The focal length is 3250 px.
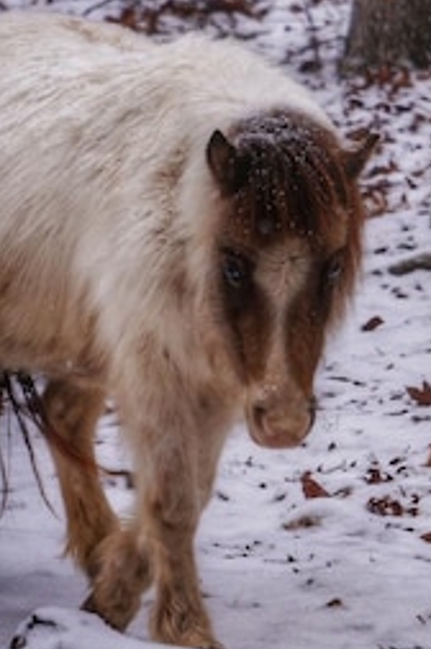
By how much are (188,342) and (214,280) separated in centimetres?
45

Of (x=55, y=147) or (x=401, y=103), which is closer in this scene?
(x=55, y=147)

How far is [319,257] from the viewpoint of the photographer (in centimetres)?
941

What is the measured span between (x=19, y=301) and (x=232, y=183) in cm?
256

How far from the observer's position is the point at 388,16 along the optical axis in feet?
74.3

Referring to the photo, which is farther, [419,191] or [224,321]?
[419,191]

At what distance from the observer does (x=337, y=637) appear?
10748 mm

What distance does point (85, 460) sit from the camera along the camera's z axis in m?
12.6

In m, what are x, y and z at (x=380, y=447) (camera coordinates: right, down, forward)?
(0.72, 0.54, 14.27)

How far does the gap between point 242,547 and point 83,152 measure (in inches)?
86.2

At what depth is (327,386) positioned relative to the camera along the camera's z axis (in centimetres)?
1576

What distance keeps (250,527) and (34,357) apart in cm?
172

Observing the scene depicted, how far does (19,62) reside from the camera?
12923 mm

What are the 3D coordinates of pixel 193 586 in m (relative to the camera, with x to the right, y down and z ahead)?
(-0.07, 0.83, 10.43)

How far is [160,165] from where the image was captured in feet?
34.2

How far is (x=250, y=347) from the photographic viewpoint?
30.6 ft

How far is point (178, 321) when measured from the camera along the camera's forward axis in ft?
32.6

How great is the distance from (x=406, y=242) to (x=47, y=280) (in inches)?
265

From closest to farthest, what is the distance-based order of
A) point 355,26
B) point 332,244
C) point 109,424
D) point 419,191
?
point 332,244
point 109,424
point 419,191
point 355,26

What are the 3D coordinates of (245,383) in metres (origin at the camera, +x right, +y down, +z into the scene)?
(0.08, 0.17, 9.39)

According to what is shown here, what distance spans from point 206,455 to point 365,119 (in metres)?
11.0

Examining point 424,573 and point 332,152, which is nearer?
point 332,152

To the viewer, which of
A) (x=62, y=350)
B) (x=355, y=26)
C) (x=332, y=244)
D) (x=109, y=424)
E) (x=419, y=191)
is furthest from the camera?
(x=355, y=26)
